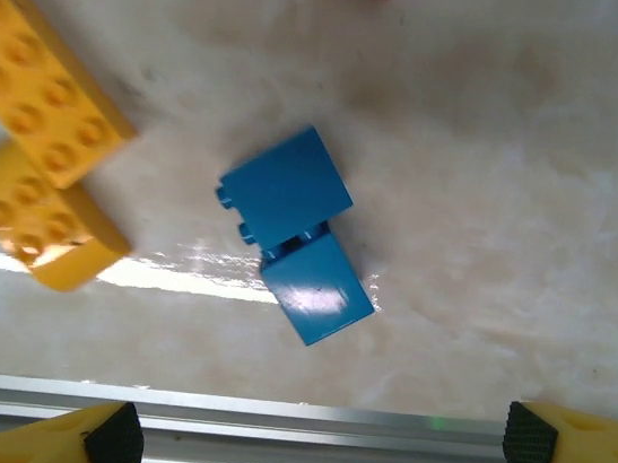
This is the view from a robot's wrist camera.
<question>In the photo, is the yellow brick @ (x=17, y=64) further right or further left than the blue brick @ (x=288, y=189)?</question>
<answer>Left.</answer>
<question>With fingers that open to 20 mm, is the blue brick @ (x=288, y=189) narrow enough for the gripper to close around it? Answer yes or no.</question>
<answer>No.</answer>
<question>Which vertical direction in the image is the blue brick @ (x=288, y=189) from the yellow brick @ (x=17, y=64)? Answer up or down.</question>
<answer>Down.</answer>
